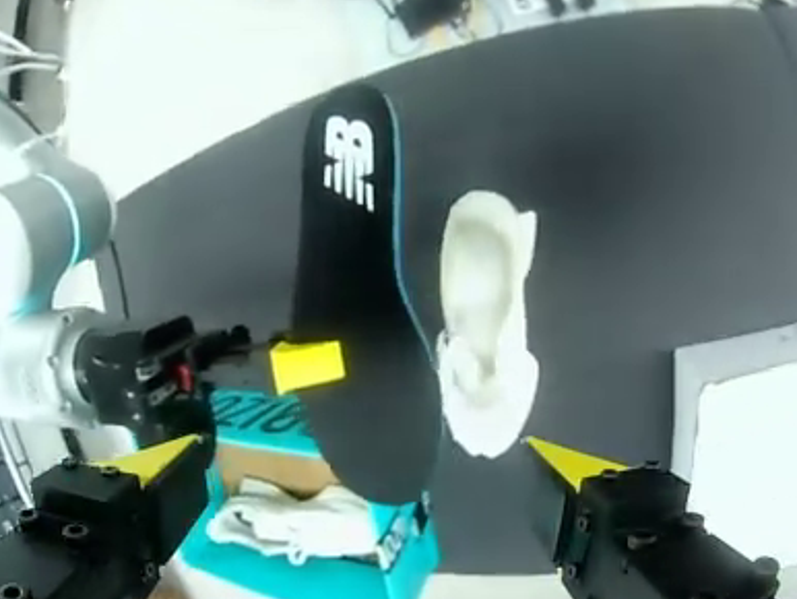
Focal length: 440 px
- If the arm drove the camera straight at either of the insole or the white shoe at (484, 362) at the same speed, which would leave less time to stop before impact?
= the insole
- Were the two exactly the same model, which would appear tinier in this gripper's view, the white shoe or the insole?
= the white shoe
